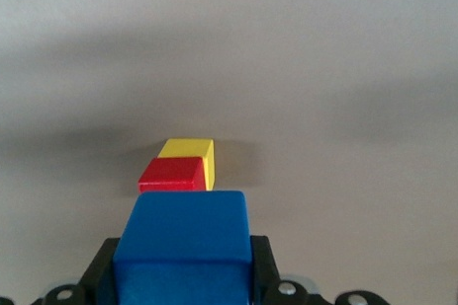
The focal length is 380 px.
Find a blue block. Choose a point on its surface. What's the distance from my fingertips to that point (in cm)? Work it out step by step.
Where the fingertips would meet: pixel (186, 254), depth ≈ 16.4 cm
Blue block: pixel (182, 269), depth ≈ 13.1 cm
Forward = object depth − fingertip depth = 13.1 − 16.4 = -3.3 cm
Right of the fingertips ≈ 0.1 cm
Down from the fingertips ≈ -0.6 cm
Straight-line distance = √(forward² + right² + down²) = √((-3.3)² + 0.1² + (-0.6)²) = 3.4 cm
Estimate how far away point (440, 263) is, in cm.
41.7
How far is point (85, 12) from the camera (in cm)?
37.9
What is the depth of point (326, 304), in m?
0.12
